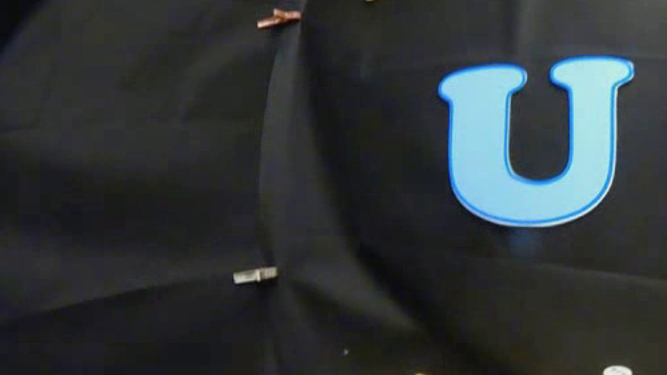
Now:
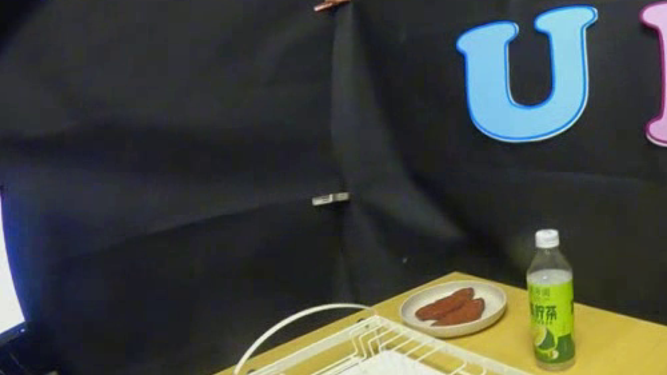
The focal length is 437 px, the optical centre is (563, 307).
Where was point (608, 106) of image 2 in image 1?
[636, 188]
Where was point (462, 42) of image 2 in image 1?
[447, 85]
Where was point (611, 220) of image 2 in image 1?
[628, 324]
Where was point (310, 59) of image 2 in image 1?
[243, 90]
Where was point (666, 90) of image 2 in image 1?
out of view
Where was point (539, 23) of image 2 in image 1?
[557, 73]
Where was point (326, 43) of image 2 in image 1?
[263, 70]
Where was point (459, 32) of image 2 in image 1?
[444, 73]
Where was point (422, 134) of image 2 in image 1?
[377, 199]
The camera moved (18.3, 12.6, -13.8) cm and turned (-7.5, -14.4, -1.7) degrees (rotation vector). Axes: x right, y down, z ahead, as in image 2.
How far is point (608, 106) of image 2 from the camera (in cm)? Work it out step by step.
Match in image 1: (636, 188)
Lens distortion: too large to triangulate
Estimated depth ≈ 67.1 cm
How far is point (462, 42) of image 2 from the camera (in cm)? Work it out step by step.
Match in image 1: (447, 85)
Lens distortion: too large to triangulate
Estimated depth ≈ 75.0 cm
